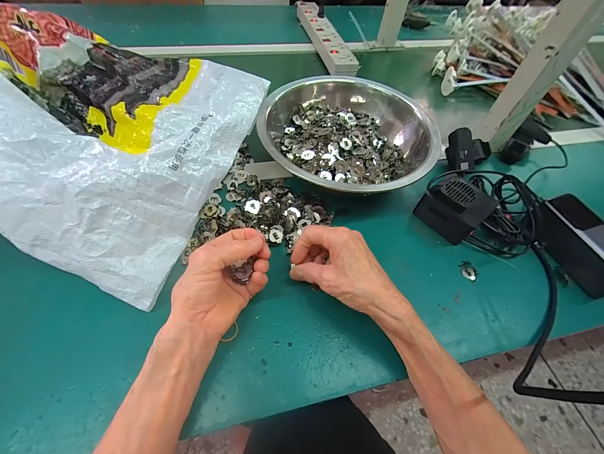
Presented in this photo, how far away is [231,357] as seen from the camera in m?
0.274

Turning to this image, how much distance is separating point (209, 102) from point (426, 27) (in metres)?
0.889

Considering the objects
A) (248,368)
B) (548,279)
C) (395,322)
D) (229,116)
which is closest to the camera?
(395,322)

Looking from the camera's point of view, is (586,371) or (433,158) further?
(586,371)

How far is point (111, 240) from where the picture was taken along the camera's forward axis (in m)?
0.278

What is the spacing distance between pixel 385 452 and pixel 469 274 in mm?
278

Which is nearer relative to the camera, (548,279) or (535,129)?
(548,279)

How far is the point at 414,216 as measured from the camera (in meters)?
0.396

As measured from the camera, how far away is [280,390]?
0.261m

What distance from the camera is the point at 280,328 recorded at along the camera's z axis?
0.961 ft

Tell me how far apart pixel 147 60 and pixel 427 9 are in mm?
1114

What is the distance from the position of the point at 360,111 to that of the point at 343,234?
316mm

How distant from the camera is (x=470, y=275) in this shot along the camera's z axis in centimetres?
34.5

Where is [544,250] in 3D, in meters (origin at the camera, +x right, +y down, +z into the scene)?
(0.338, 0.032, 0.372)

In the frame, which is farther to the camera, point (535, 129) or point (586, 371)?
point (586, 371)

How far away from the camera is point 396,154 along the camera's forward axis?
0.440 meters

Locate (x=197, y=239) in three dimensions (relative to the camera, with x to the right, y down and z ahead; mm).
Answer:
(-132, 16, 338)

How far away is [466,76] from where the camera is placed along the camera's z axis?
2.159ft

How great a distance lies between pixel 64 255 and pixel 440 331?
420 mm

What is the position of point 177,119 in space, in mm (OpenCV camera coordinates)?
(-139, -120, 299)

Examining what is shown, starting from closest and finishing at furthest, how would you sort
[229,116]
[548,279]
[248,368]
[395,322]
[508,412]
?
[395,322] < [248,368] < [229,116] < [548,279] < [508,412]

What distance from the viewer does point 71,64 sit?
1.015 ft

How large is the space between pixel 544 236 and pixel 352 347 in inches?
12.46
